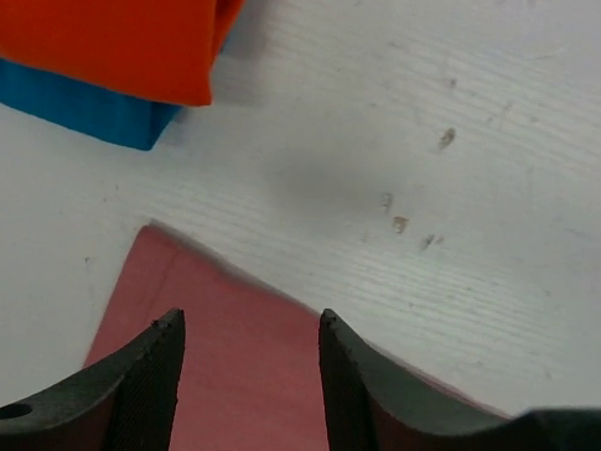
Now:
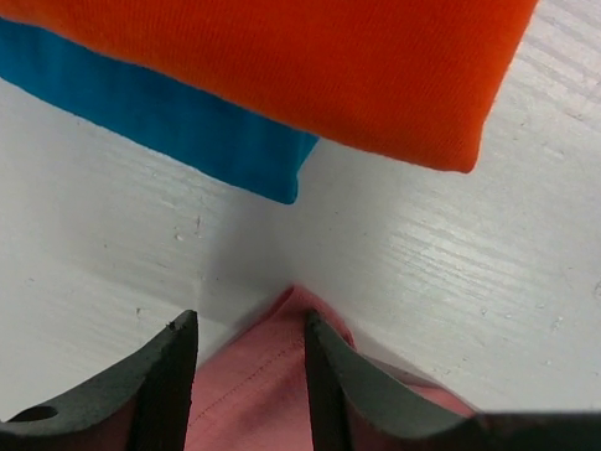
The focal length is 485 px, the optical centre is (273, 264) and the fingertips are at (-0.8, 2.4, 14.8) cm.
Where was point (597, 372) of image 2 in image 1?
[404, 274]
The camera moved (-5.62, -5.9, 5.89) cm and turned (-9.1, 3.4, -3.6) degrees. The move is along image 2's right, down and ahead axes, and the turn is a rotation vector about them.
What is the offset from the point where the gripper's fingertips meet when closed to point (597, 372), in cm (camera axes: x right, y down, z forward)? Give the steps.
Match in image 1: (404, 274)
Lens distortion: small
With the camera's turn undone = (404, 274) rotated by (9.1, -3.4, 3.6) degrees = (376, 204)
Disparity in x = 376 − 597 = -221 px
Pixels from centre = 376 − 273 = 103 px
Depth = (focal length × move right − pixels from centre × move ahead) / disparity = (485 × (-5.62) − 103 × 5.89) / (-221) = (-2725.7 − 606.67) / (-221) = -3332.37 / (-221) = 15.1 cm
Right of the camera ≈ 10.3 cm
Down from the camera ≈ 3.4 cm
Offset = (right, down, depth) − fingertips = (10.3, 3.4, 15.1) − (-0.8, 2.4, 14.8) = (11.1, 1.0, 0.3) cm
Between the fingers? no
